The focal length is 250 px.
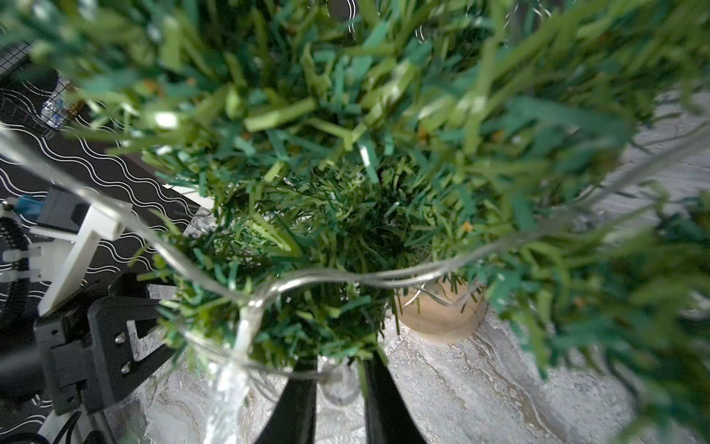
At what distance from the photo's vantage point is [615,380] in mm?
187

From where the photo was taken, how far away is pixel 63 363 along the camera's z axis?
16.7 centimetres

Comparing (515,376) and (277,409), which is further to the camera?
(515,376)

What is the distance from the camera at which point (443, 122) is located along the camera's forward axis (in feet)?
0.165

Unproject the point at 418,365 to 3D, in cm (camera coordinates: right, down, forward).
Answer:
(7.5, 14.0, 25.2)

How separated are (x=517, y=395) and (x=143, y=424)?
0.516m

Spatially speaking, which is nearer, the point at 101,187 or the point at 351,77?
the point at 351,77

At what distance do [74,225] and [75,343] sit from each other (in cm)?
8.6

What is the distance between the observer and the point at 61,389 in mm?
168

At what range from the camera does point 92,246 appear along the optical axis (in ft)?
0.663

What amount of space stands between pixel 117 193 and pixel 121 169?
53 mm

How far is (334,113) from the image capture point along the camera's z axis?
0.059 metres

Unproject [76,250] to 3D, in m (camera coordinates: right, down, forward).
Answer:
(-0.208, 0.023, 0.192)

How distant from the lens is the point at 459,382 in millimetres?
230

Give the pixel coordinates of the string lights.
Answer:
(246, 331)

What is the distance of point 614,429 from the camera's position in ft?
0.580

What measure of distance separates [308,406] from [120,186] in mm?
725

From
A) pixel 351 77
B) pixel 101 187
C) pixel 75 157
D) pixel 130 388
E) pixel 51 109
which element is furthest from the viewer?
pixel 101 187
